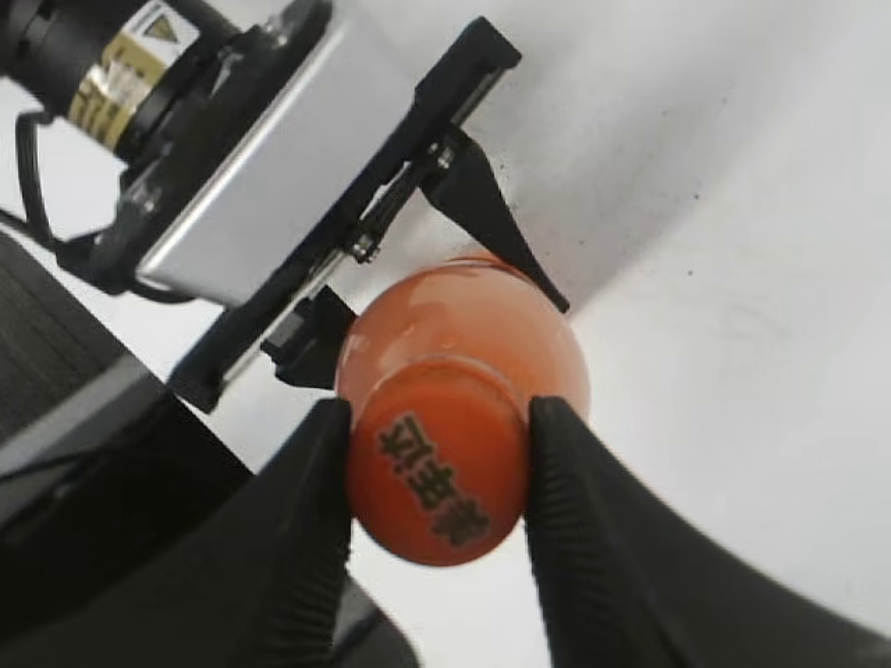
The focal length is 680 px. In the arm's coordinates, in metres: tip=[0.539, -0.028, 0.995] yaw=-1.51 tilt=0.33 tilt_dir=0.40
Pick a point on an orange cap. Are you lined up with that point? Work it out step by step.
Orange cap: pixel (442, 478)
Going straight down, the gripper lands at: (442, 451)
Offset right in the image ≈ 0.001 m
Offset up in the image ≈ 0.001 m
Image right, in the arm's axes = (cos(yaw), sin(yaw)) = (cos(-1.51), sin(-1.51)) = (0.061, -0.998)
Image up, in the arm's axes = (-sin(yaw), cos(yaw)) = (0.998, 0.061)
Move = offset right × image right + offset up × image up = 0.001 × (0.061, -0.998) + 0.001 × (0.998, 0.061) = (0.001, -0.001) m
New position = tip + move = (0.539, -0.028) + (0.001, -0.001) = (0.540, -0.029) m
Length of the move = √(0.001² + (-0.001)²) = 0.001 m
Lined up (within 0.02 m)? 0.001 < 0.02, so yes
